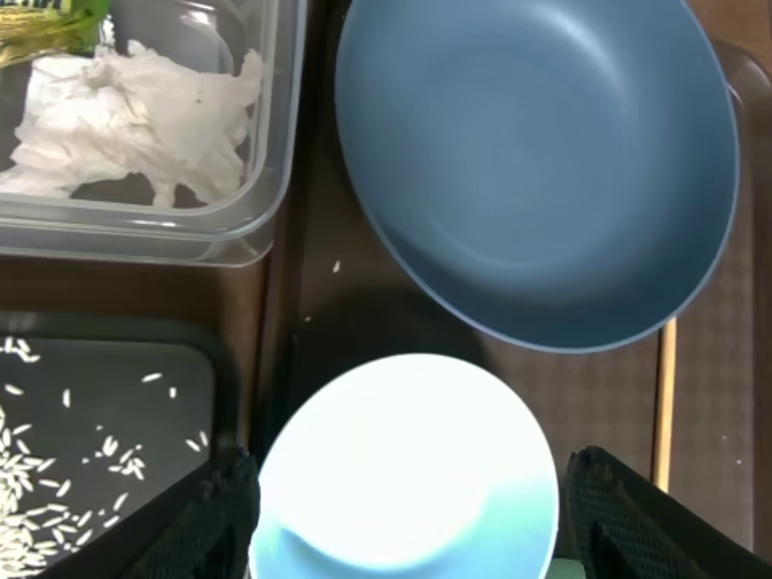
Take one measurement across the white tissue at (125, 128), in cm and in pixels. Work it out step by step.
Actual span ≈ 4.9 cm
Opposite edges: (122, 178), (133, 41)
Span in the image = √((133 - 122)² + (178 - 41)²) = 137 px
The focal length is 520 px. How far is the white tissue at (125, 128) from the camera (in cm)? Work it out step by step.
Distance = focal length · actual span / span in the image = 520 · 4.9 / 137 = 18.6 cm
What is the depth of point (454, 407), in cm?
23.2
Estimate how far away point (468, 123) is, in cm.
26.3
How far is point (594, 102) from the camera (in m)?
0.286
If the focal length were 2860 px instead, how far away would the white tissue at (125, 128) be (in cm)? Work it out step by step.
Distance = focal length · actual span / span in the image = 2860 · 4.9 / 137 = 102.3 cm
